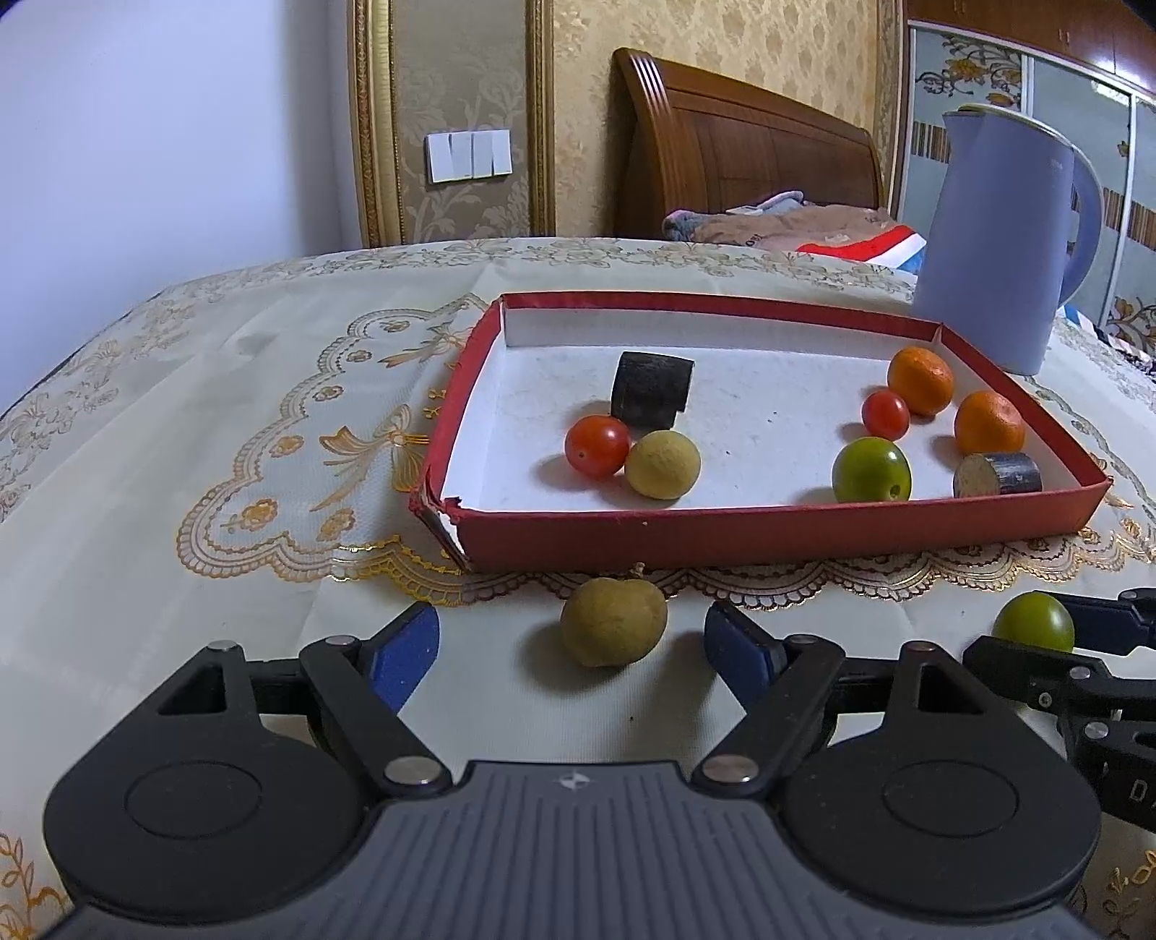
- Assuming identical actual sizes, which would cover more pixels: the lilac kettle near column 997, row 272 or the red tomato near column 600, row 439?
- The red tomato.
- Which way, left or right in the camera's view, would the green fruit near column 868, row 471 move if kicked on the side turned away from the red tomato near column 600, row 439?
- Left.
- Dragging both straight at the camera, does the green fruit near column 868, row 471 reach it after the lilac kettle near column 997, row 272?
- No.
- From the camera's view, does putting your hand on the left side of the lilac kettle near column 997, row 272 and pushing move the lilac kettle near column 997, row 272 toward the red tomato near column 600, row 439?
- No.
- If the green fruit near column 868, row 471 were knocked straight sideways toward the closer of the photo's left and right edges, which edge would it head for, left or right?
- Right.
- If the photo is rotated 90 degrees clockwise, which ends up farther right: the lilac kettle near column 997, row 272 or the red tomato near column 600, row 439?
- The lilac kettle.
